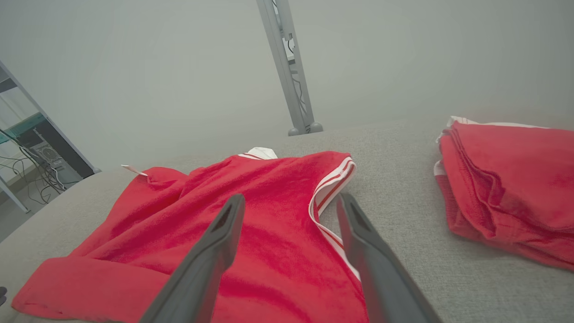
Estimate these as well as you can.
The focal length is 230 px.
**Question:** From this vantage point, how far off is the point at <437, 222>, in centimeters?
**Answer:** Roughly 20.7 centimeters.

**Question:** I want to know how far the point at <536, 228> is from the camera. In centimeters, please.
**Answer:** Depth: 15.4 centimeters.

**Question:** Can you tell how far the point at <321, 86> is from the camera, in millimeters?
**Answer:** It's about 680 millimeters away.

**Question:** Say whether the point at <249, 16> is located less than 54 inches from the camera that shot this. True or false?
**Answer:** true

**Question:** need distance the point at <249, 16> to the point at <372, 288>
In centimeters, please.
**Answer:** Straight line: 68.1 centimeters.

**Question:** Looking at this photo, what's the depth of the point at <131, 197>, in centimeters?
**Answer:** It's 33.7 centimeters away.

